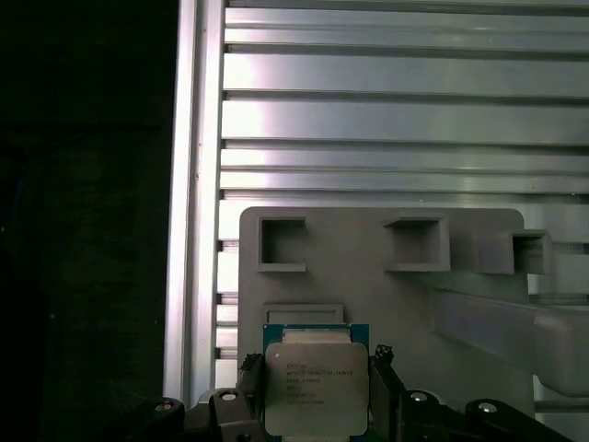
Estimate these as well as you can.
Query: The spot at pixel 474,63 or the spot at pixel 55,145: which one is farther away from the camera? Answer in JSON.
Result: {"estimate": "spot at pixel 55,145"}
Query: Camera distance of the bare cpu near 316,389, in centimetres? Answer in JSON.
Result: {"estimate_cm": 14.8}
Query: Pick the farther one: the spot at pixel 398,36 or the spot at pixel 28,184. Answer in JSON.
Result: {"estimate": "spot at pixel 28,184"}
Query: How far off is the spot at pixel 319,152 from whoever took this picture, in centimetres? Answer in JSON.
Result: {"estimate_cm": 28.7}
